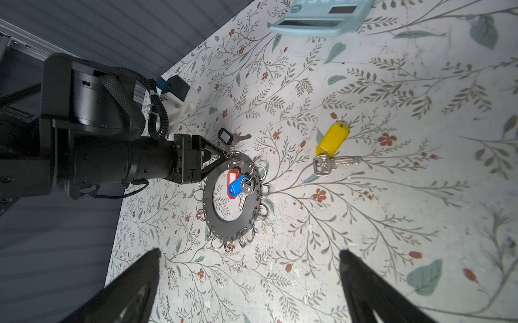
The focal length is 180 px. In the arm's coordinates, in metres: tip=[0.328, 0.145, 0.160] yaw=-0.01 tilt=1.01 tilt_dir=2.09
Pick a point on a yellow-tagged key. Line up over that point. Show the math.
Yellow-tagged key: at (337, 133)
Where the gripper would land: (331, 242)
Offset right in the image ≈ 0.027 m
Offset up in the image ≈ 0.114 m
Image right, in the arm's axes = (cos(yaw), sin(yaw)) = (cos(-0.01), sin(-0.01)) = (1.000, -0.010)
Image up, in the arm's axes = (-sin(yaw), cos(yaw)) = (0.010, 1.000)
Move = offset right × image right + offset up × image up = 0.027 × (1.000, -0.010) + 0.114 × (0.010, 1.000) = (0.028, 0.114) m
New position = tip + move = (0.328, 0.145) + (0.028, 0.114) = (0.356, 0.259) m
Distance to move = √(0.028² + 0.114²) = 0.117 m
Lined up already (within 0.02 m)? 0.117 ≥ 0.02, so no
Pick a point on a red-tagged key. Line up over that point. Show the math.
Red-tagged key: at (232, 175)
Where the gripper would land: (331, 242)
Offset right in the image ≈ -0.148 m
Offset up in the image ≈ 0.096 m
Image right, in the arm's axes = (cos(yaw), sin(yaw)) = (cos(-0.01), sin(-0.01)) = (1.000, -0.010)
Image up, in the arm's axes = (-sin(yaw), cos(yaw)) = (0.010, 1.000)
Move = offset right × image right + offset up × image up = -0.148 × (1.000, -0.010) + 0.096 × (0.010, 1.000) = (-0.147, 0.097) m
New position = tip + move = (0.328, 0.145) + (-0.147, 0.097) = (0.181, 0.242) m
Distance to move = √((-0.147)² + 0.097²) = 0.176 m
Lined up already (within 0.02 m)? 0.176 ≥ 0.02, so no
